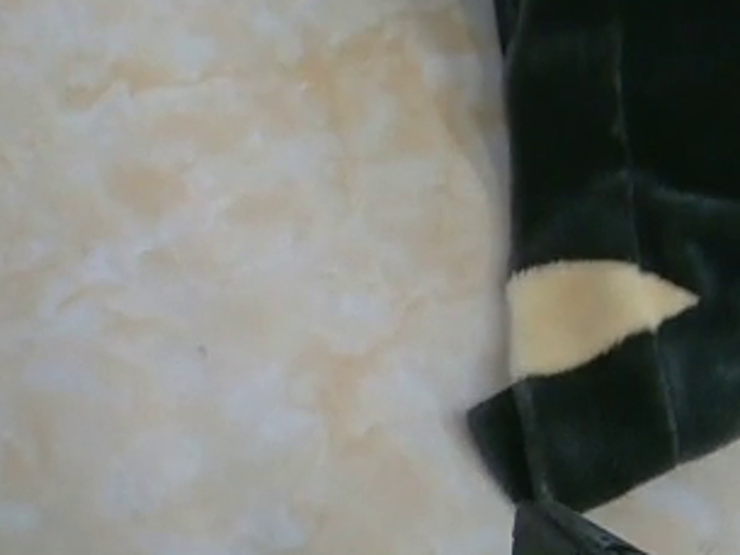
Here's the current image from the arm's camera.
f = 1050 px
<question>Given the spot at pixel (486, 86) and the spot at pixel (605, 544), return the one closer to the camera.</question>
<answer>The spot at pixel (605, 544) is the nearer one.</answer>
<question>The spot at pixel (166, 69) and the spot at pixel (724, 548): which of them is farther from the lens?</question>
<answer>The spot at pixel (166, 69) sits farther back.</answer>
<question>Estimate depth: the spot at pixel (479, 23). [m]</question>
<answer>I'd estimate 0.445 m.</answer>
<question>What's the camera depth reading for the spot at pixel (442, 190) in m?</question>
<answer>Somewhere near 0.398 m.</answer>
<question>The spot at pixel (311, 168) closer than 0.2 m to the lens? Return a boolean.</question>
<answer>false</answer>
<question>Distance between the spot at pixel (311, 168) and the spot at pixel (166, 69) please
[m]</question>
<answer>~0.073 m</answer>
